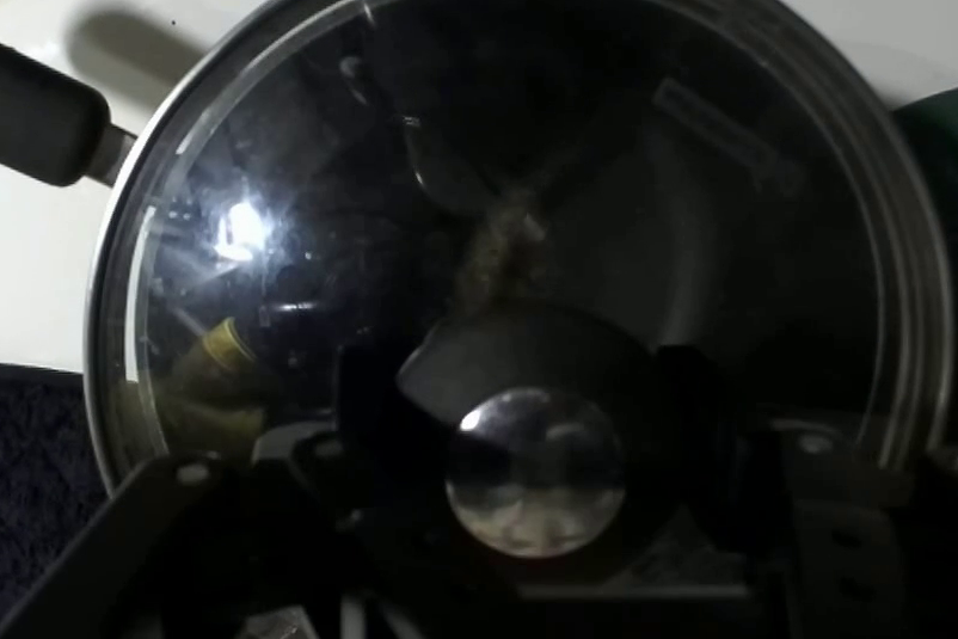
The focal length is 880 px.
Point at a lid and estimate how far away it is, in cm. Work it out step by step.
Location: (527, 112)
Edge pixels: (113, 206), (921, 187)
Apparent size = sqrt((921 - 113)^2 + (206 - 187)^2) = 808 px
Actual size ≈ 17.4 cm
Depth = focal length * actual size / apparent size = 880 * 17.4 / 808 = 19.0 cm
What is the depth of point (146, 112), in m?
0.330
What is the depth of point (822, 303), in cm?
19.2
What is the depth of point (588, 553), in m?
0.142
